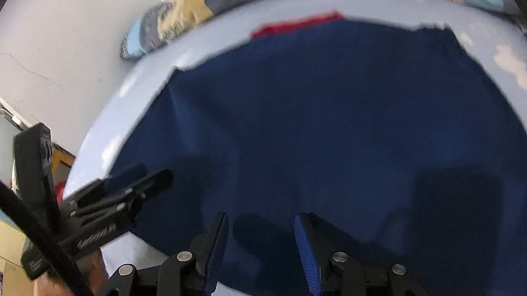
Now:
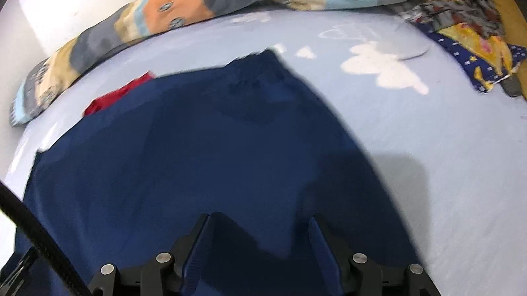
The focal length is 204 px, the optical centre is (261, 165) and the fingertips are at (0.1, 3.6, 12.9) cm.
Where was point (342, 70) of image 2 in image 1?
[495, 63]
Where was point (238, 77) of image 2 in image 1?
[428, 41]
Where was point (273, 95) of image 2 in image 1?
[458, 66]
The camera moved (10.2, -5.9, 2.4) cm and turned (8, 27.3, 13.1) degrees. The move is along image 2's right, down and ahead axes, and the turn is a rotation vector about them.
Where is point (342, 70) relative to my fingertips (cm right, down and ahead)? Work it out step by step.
Match in image 1: (495, 63)
Lens distortion: too large to triangulate
Depth by eye ≈ 22.8 cm
Right of the camera ≈ 10.5 cm
Down from the camera ≈ -12.2 cm
From the fingertips = (right, down, depth) - fingertips = (10.5, -12.2, 22.8) - (0.1, 3.6, 12.9) = (10.4, -15.8, 9.9) cm
Between the fingers? no
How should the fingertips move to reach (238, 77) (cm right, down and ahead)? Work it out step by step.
Match in image 1: (428, 41)
Lens distortion: too large to triangulate
Depth by eye ≈ 21.1 cm
Right of the camera ≈ -2.5 cm
Down from the camera ≈ -9.7 cm
From the fingertips = (right, down, depth) - fingertips = (-2.5, -9.7, 21.1) - (0.1, 3.6, 12.9) = (-2.6, -13.3, 8.2) cm
Between the fingers? no
